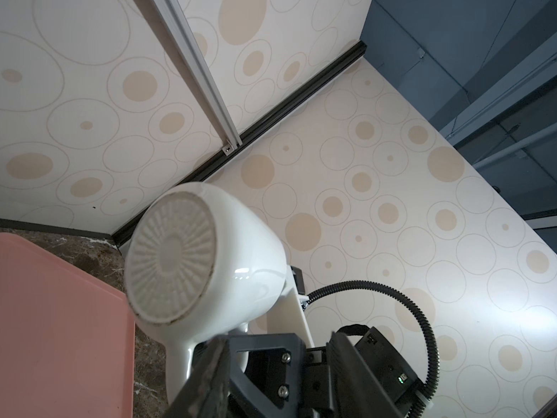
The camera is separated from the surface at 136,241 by 0.148m.
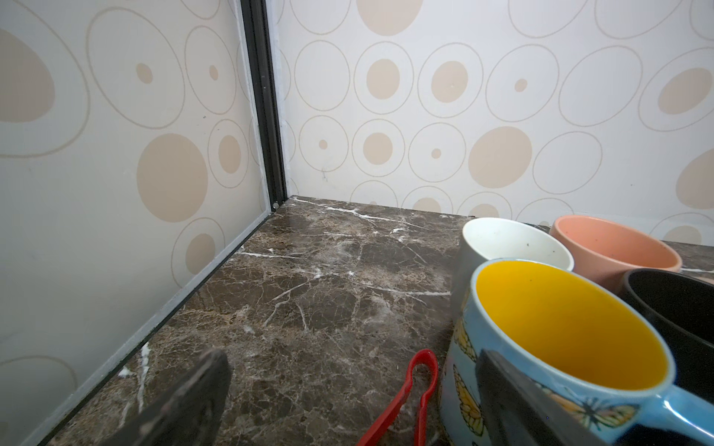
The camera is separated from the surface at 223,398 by 0.091m.
